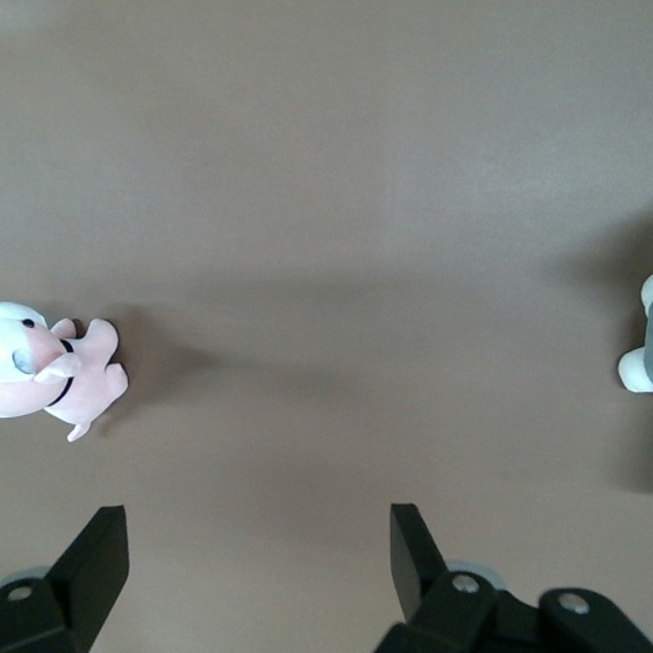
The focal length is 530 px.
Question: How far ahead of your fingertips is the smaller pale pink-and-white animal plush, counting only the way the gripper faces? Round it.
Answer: 12 inches

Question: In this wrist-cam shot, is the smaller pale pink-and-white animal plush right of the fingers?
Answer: no

